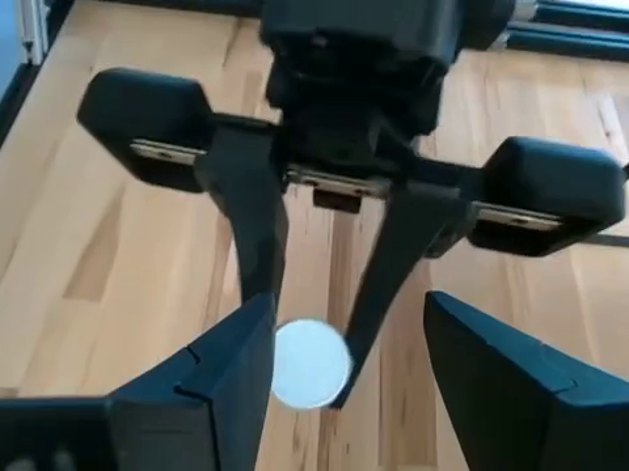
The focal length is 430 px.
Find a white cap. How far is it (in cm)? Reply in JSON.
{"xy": [312, 359], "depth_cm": 12.4}
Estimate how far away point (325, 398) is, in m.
0.12
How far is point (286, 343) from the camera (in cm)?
12.5
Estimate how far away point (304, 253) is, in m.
0.37
